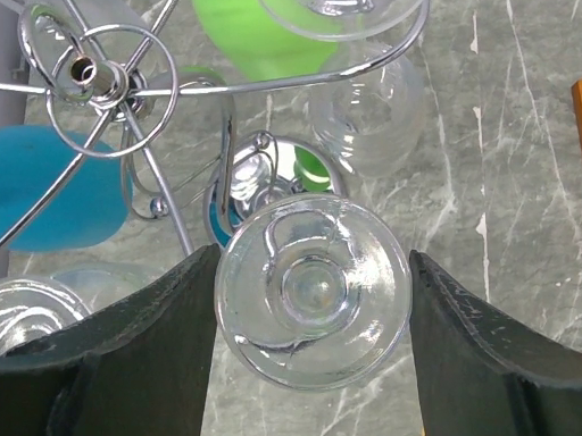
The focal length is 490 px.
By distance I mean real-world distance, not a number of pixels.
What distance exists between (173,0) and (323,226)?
11.8cm

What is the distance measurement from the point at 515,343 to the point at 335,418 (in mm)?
439

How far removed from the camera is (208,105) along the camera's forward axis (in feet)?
1.783

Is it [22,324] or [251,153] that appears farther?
[251,153]

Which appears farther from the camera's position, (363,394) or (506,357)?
(363,394)

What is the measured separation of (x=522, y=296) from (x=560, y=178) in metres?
0.126

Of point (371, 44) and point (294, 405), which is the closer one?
point (371, 44)

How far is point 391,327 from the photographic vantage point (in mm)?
147

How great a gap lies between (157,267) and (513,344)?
48.4 centimetres

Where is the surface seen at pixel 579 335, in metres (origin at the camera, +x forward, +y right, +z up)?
(0.450, 0.278, -0.114)

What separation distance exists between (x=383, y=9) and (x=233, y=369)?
1.358 ft

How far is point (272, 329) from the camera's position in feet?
0.509

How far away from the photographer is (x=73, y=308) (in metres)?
0.179

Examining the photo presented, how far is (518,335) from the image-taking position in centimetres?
8.1

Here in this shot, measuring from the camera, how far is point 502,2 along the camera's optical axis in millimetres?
503

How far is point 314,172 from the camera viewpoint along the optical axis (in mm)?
498

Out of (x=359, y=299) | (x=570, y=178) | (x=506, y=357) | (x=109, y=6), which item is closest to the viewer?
(x=506, y=357)

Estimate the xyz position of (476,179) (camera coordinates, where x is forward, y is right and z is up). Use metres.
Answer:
(0.485, 0.190, 0.039)

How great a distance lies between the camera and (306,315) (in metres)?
0.156

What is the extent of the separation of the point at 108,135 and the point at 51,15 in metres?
0.051

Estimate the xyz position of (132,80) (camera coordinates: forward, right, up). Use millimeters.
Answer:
(206, -64, 57)

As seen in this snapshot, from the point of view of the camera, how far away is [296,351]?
0.154 metres

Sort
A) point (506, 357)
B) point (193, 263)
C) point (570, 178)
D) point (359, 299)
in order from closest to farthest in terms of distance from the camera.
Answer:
point (506, 357) < point (193, 263) < point (359, 299) < point (570, 178)
